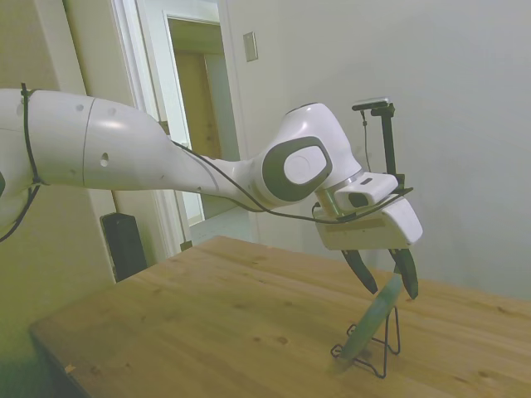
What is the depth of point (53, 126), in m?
0.342
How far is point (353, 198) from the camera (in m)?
0.481
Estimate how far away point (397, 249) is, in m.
0.490
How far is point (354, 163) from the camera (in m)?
0.508
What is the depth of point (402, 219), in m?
0.454
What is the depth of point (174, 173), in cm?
47.7
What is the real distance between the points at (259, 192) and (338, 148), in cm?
13.7
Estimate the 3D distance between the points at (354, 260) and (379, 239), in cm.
10.0
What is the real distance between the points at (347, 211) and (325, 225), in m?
0.087
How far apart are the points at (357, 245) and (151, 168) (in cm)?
34.9
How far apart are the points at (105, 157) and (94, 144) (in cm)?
1.7
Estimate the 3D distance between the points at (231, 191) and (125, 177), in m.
0.196
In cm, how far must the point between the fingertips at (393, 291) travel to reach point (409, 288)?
5.2
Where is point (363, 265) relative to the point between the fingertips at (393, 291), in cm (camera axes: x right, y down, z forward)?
-4.2, -3.8, 3.1
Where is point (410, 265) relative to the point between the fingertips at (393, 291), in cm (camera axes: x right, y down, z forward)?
0.5, -5.4, -5.2
